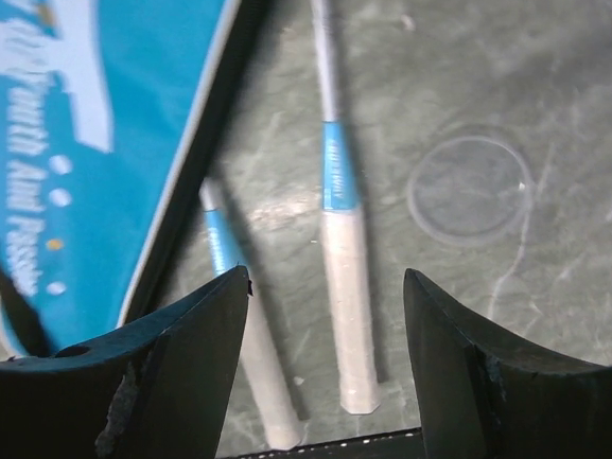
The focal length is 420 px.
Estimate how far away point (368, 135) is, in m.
0.235
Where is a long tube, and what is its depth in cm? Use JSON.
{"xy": [344, 237], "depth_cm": 24.0}
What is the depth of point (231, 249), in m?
0.263
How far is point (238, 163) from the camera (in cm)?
25.5
